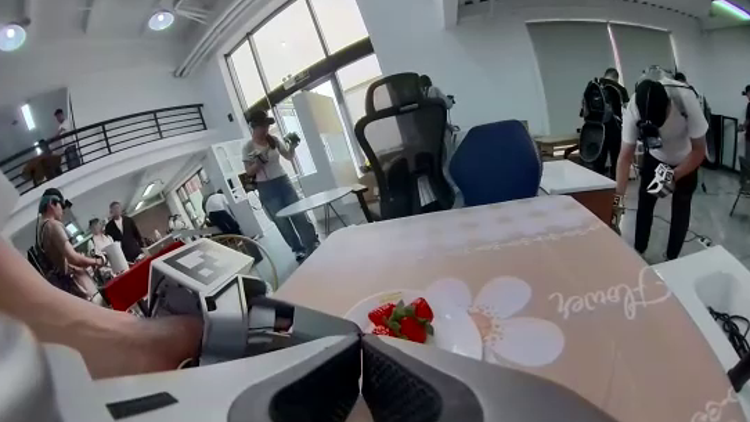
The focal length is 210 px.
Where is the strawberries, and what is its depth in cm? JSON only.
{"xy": [400, 317], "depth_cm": 19.0}
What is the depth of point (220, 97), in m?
4.038
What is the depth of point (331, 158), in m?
3.094
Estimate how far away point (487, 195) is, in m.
0.904
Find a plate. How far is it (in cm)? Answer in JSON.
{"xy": [461, 327], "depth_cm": 21.4}
